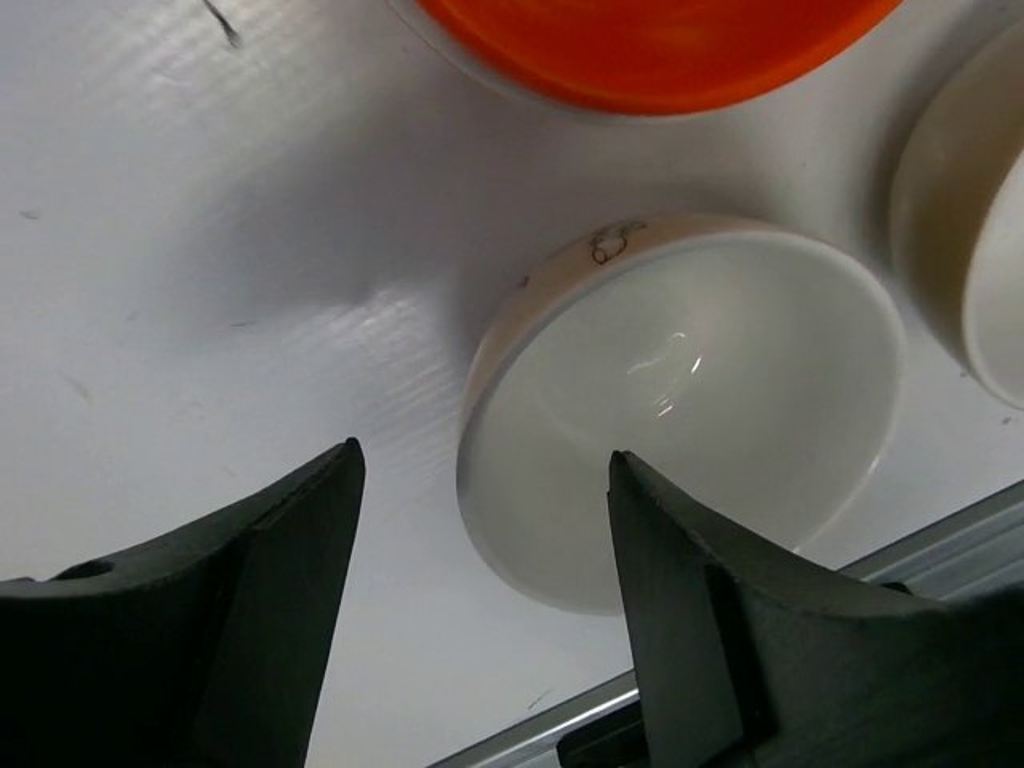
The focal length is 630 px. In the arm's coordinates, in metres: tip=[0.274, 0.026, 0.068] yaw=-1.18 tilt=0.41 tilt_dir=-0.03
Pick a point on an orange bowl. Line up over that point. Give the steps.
Orange bowl: pixel (624, 56)
Going straight down, the gripper lands at: (483, 456)
Error right in the picture: about 0.026 m
Error up in the picture: about 0.086 m
Picture right, in the arm's axes = (cos(yaw), sin(yaw)) = (cos(-1.18), sin(-1.18)) = (0.381, -0.925)
Picture up, in the arm's axes = (-sin(yaw), cos(yaw)) = (0.925, 0.381)
Move = error right * picture right + error up * picture up = 0.026 * (0.381, -0.925) + 0.086 * (0.925, 0.381) = (0.089, 0.009) m
Target = tip + move = (0.274, 0.026) + (0.089, 0.009) = (0.363, 0.035) m
Distance to move = sqrt(0.089^2 + 0.009^2) = 0.089 m
Lined up before the move (within 0.02 m)? 0.089 >= 0.02, so no
